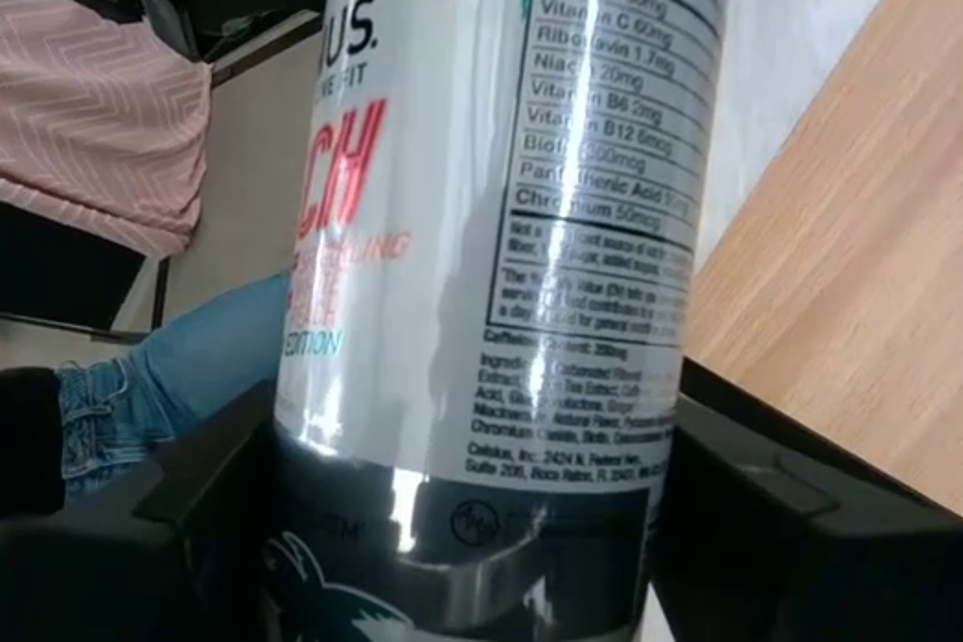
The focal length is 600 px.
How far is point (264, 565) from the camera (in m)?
0.081
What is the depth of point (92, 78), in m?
1.933
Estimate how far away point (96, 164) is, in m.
1.899
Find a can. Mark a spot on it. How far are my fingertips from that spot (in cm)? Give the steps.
Where the fingertips would meet: pixel (451, 411), depth ≈ 10.9 cm
Can: pixel (514, 109), depth ≈ 7.0 cm
Ahead = object depth − fingertip depth = 7.0 − 10.9 = -3.9 cm
Right of the fingertips ≈ 0.4 cm
Down from the fingertips ≈ -4.2 cm
Straight-line distance = √(ahead² + right² + down²) = √((-3.9)² + 0.4² + (-4.2)²) = 5.7 cm
